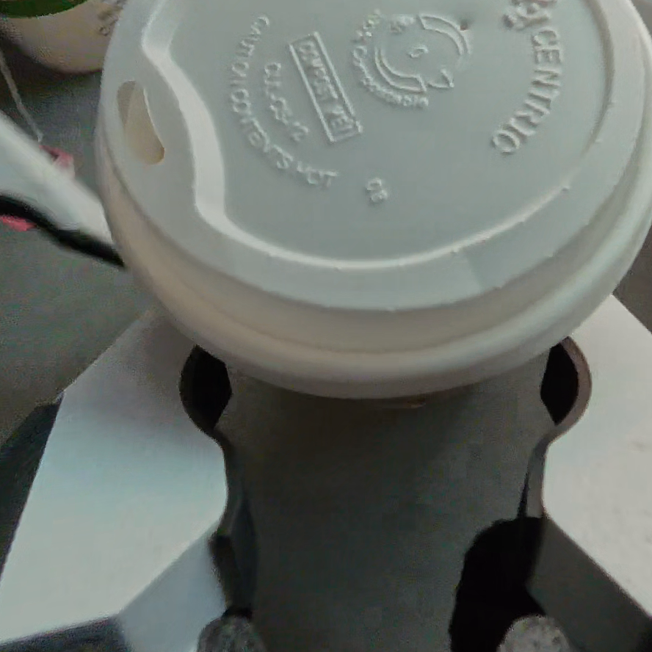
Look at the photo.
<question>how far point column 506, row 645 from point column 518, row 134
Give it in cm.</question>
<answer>6.2 centimeters</answer>
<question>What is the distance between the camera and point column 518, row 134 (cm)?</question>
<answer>7.8 centimeters</answer>
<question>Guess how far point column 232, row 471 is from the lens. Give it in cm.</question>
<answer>8.0 centimeters</answer>
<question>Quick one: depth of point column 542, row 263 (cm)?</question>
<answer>7.2 centimeters</answer>
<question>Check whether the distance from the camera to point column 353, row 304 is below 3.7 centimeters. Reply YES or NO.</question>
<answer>NO</answer>
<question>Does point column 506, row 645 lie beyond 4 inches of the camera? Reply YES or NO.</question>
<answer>NO</answer>
